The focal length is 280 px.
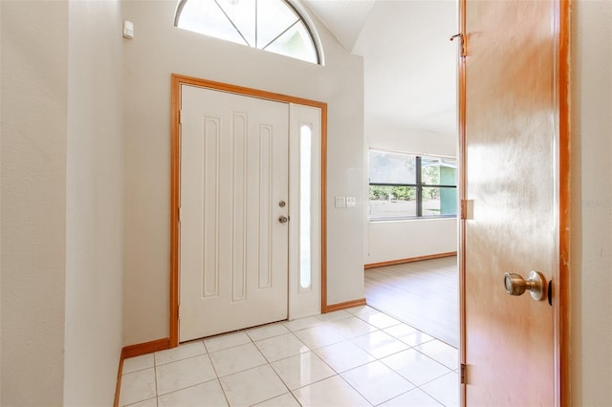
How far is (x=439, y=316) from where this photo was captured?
2.73 metres

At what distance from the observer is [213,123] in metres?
2.26

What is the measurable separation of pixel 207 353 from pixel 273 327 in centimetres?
60

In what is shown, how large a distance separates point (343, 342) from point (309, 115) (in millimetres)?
2021

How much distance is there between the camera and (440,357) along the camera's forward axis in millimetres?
2006

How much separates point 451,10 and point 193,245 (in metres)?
3.15

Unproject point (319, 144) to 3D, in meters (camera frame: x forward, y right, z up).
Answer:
(2.72, 0.14, 0.57)

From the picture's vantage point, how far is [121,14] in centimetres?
191

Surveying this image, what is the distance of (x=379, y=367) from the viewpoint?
6.16 ft

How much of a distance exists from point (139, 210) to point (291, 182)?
1232 millimetres

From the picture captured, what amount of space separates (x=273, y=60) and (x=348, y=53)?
0.88 m

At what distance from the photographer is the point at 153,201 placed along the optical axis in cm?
206

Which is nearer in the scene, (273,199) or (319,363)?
(319,363)

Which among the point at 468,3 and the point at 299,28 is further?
the point at 299,28

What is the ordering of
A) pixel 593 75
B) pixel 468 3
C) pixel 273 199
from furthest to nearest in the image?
pixel 273 199 > pixel 468 3 > pixel 593 75

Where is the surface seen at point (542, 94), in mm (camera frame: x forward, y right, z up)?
(758, 644, 298)

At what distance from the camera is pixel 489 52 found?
1067mm

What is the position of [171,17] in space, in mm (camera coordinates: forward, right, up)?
(2102, -1014, 1403)

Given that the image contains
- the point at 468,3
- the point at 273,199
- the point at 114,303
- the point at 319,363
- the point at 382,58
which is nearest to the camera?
the point at 468,3

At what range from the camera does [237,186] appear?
92.5 inches

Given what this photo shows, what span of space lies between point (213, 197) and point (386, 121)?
11.5 feet

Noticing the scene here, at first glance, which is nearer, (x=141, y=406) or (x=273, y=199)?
(x=141, y=406)

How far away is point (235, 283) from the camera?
2.34m
